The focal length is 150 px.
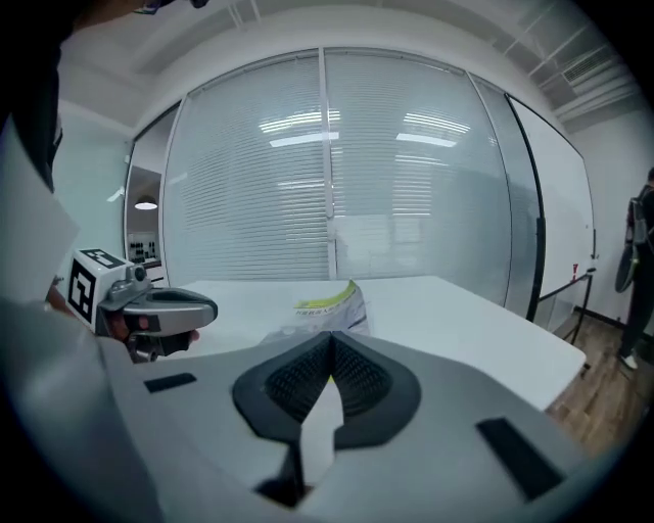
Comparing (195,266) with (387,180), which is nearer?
(387,180)

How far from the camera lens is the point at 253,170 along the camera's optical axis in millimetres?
646

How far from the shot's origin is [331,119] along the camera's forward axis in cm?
59.1

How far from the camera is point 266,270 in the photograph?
2.243 ft

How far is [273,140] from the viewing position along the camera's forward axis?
2.050ft

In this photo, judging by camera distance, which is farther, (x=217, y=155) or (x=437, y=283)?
(x=217, y=155)

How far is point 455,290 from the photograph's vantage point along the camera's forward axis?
0.415 m

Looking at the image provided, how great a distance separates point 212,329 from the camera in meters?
0.270

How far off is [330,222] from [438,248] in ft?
1.679

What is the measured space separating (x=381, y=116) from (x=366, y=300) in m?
0.831

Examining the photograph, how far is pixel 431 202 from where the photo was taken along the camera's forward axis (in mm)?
605

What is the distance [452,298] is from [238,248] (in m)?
0.865

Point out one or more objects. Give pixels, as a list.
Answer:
- book (330, 303)

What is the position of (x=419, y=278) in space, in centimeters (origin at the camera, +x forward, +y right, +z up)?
(59.0, 37.4, -9.3)

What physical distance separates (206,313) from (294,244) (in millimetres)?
535

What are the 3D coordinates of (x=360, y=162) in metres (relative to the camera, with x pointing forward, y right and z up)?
(0.610, 0.131, 0.411)

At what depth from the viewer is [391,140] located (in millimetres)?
586

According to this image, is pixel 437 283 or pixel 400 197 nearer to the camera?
pixel 437 283
